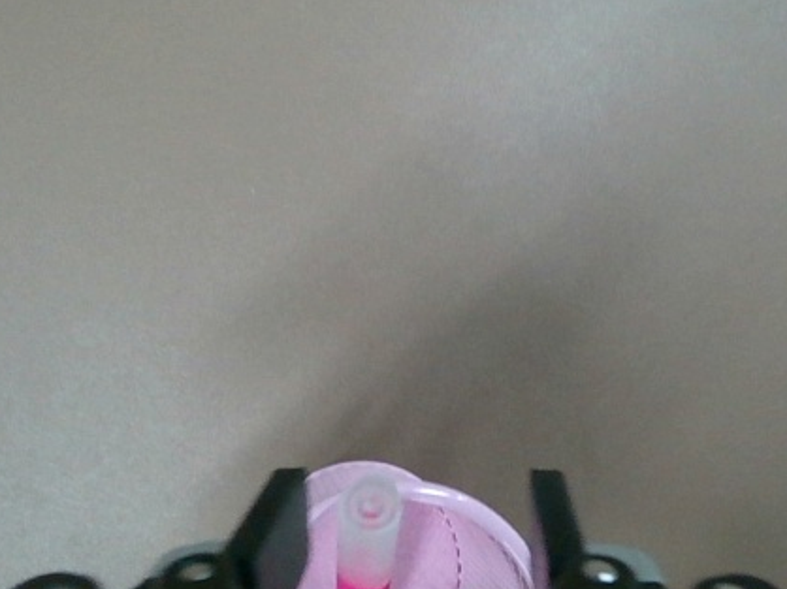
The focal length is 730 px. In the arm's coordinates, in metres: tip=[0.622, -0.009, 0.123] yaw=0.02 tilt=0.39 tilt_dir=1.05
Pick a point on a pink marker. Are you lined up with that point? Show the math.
Pink marker: at (371, 507)
Going straight down, the gripper lands at: (408, 528)
Error right in the picture ≈ -0.009 m
Error up in the picture ≈ 0.005 m
Picture right, in the arm's axes = (cos(yaw), sin(yaw)) = (cos(0.02), sin(0.02)) = (1.000, 0.020)
Picture up, in the arm's axes = (-sin(yaw), cos(yaw)) = (-0.020, 1.000)
Move = error right × picture right + error up × picture up = -0.009 × (1.000, 0.020) + 0.005 × (-0.020, 1.000) = (-0.009, 0.005) m
New position = tip + move = (0.622, -0.009) + (-0.009, 0.005) = (0.613, -0.004) m
Length of the move = √((-0.009)² + 0.005²) = 0.010 m
Lined up (within 0.02 m)? 0.010 < 0.02, so yes
